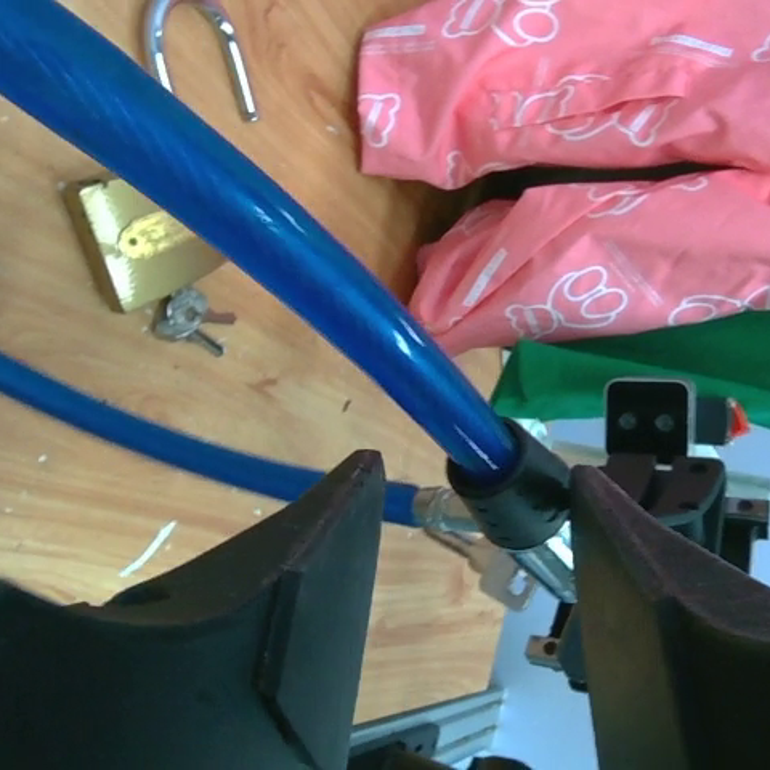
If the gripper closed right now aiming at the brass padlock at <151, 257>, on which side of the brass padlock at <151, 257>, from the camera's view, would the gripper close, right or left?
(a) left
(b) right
b
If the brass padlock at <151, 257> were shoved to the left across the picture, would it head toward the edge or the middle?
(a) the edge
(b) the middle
a
